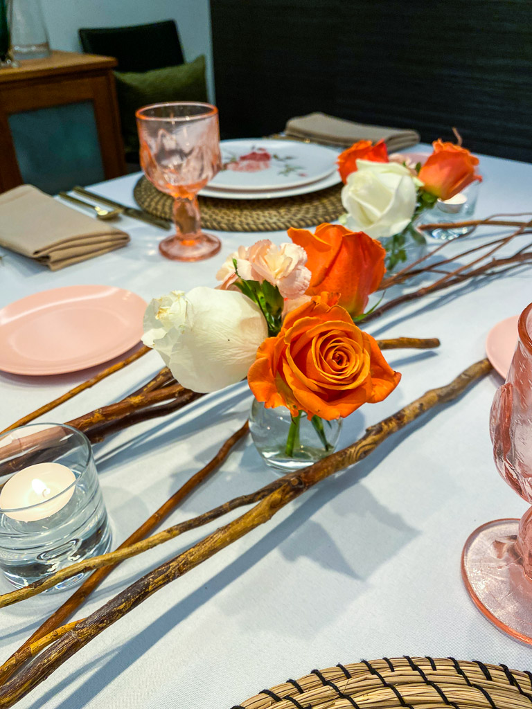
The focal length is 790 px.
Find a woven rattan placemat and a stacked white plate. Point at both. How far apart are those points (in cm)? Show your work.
Woven rattan placemat: at (249, 209), depth ≈ 116.2 cm
Stacked white plate: at (271, 169), depth ≈ 123.1 cm
Difference across the image ≈ 8.2 cm
Depth difference = 123.1 - 116.2 = 6.9 cm
Straight-line distance = sqrt(difference across the image^2 + depth difference^2) = sqrt(8.2^2 + 6.9^2) = 10.7 cm
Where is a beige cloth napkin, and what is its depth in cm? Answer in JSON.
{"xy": [348, 131], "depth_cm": 140.0}
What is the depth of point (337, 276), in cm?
67.6
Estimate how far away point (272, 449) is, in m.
0.736
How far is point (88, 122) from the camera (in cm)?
205.6
